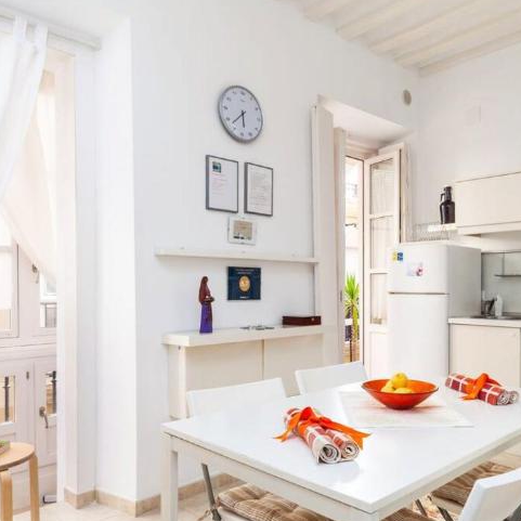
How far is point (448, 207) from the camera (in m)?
4.176
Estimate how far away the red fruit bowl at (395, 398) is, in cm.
171.7
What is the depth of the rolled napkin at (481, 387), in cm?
188.9
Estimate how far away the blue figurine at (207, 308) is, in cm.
293.4
